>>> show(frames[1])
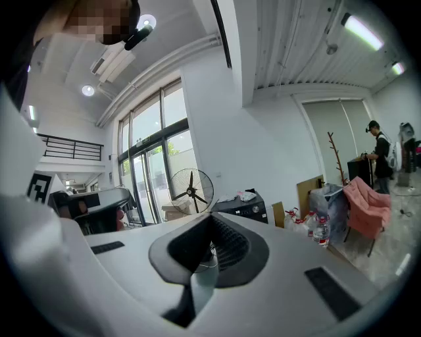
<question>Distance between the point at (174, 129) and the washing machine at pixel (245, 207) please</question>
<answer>297 cm</answer>
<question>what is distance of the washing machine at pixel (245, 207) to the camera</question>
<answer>114 cm</answer>
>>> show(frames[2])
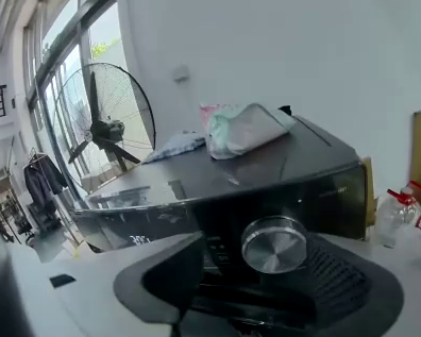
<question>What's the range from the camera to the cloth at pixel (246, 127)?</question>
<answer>26 cm</answer>
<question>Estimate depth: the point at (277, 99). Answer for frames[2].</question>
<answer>94 cm</answer>
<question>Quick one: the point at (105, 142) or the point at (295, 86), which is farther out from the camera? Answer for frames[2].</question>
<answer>The point at (105, 142)</answer>
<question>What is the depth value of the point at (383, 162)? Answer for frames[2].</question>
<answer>80 cm</answer>
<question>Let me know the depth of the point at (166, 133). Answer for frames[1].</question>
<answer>308 cm</answer>
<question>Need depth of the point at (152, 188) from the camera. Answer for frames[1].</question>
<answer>326 cm</answer>
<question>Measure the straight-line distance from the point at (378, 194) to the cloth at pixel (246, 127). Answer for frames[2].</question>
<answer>151 cm</answer>
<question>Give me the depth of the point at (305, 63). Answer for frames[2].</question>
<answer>78 cm</answer>
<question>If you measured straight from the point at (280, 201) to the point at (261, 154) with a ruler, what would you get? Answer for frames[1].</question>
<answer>111 cm</answer>
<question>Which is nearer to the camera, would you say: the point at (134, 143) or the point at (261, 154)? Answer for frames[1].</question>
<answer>The point at (261, 154)</answer>
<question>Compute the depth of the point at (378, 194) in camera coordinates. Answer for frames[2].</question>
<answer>89 cm</answer>
